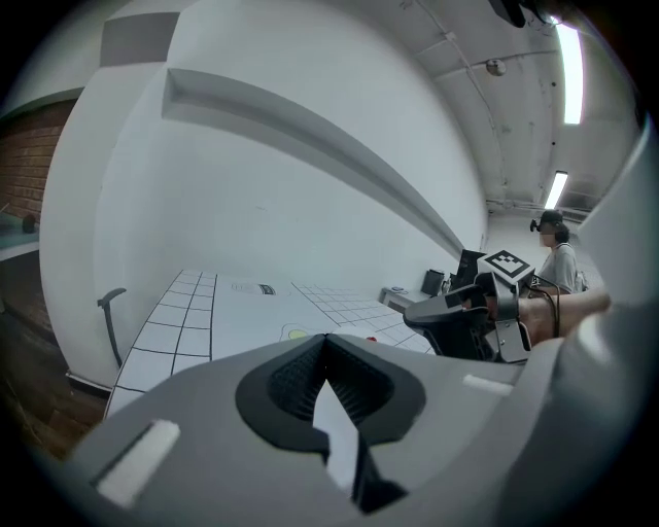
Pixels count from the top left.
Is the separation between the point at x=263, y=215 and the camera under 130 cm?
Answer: yes
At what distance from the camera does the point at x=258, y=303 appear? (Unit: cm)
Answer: 38.2 cm
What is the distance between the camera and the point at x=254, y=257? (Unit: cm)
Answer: 62.7 cm
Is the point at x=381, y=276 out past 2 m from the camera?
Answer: no
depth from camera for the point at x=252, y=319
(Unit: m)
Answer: 0.301 m
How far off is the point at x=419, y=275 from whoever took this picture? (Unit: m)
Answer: 1.417 m
